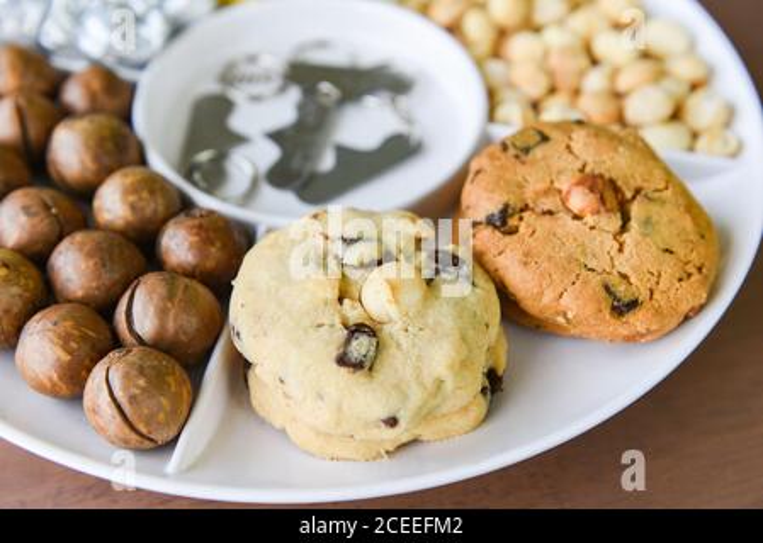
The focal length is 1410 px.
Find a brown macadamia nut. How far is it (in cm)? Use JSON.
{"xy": [138, 397], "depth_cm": 30.4}
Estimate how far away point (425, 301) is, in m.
0.315
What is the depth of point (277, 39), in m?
0.425
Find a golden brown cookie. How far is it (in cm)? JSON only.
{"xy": [588, 235], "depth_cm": 33.2}
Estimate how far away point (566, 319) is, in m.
0.328
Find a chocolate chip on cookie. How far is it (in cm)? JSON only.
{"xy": [359, 348], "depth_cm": 30.6}
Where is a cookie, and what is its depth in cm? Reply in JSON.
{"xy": [366, 335], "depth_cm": 30.7}
